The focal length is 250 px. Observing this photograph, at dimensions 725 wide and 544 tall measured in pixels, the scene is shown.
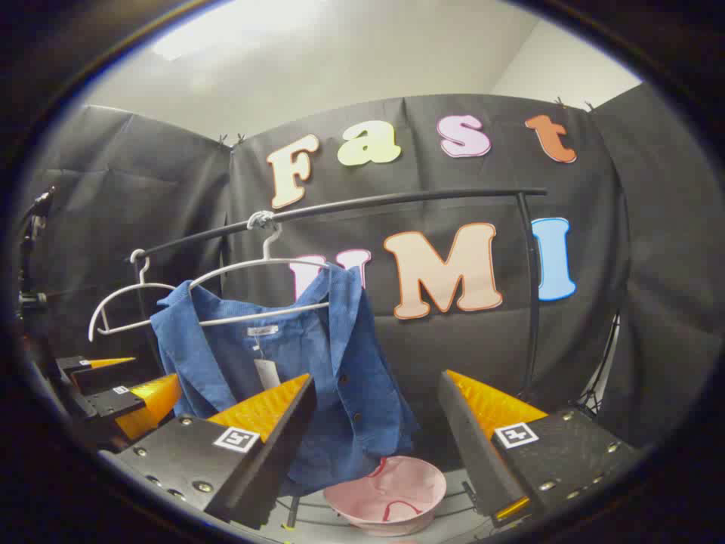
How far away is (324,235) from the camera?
859 millimetres

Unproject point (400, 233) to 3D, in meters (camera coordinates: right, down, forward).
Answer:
(0.122, -0.143, 0.763)

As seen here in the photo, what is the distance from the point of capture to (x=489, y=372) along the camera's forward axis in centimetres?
64.0

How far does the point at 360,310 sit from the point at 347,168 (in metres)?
0.65

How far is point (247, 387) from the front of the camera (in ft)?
1.13

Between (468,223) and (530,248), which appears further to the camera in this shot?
(468,223)

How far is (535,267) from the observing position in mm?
336

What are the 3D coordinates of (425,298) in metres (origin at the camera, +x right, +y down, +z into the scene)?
(0.197, 0.092, 0.732)

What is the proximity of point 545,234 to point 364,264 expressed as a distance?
61.8 cm

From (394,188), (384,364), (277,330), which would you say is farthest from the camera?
(394,188)

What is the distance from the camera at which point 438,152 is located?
737mm

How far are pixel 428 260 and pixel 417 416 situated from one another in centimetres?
61.8

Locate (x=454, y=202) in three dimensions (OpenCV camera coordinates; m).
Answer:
(0.293, -0.258, 0.710)

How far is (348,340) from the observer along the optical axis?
40.3 centimetres

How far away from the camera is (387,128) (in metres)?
0.79

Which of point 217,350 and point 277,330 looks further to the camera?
point 277,330

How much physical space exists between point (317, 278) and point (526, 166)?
2.691 feet

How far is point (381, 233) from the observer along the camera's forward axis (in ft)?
2.58

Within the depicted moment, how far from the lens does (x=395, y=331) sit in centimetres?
74.9

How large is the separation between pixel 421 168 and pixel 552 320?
73.0 centimetres

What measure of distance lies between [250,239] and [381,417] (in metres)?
0.89

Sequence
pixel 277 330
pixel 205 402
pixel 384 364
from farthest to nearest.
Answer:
pixel 384 364 → pixel 277 330 → pixel 205 402

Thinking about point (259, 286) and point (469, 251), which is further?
point (259, 286)
